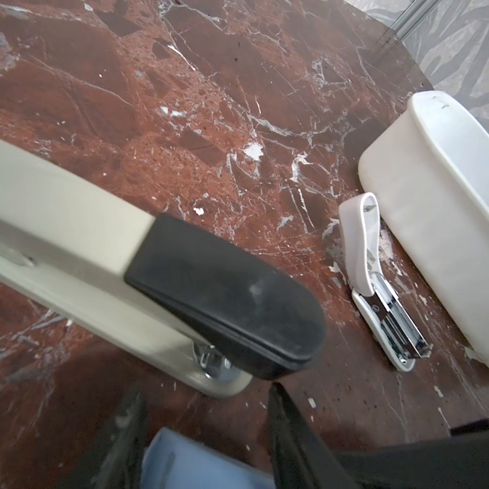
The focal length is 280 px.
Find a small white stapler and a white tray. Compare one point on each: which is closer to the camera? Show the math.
Small white stapler: pixel (379, 287), depth ≈ 18.5 cm
White tray: pixel (451, 254), depth ≈ 21.1 cm
Compare the depths: 18.5 < 21.1
Closer: small white stapler
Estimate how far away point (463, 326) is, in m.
0.223
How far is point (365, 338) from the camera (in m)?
0.180
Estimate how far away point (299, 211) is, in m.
0.204
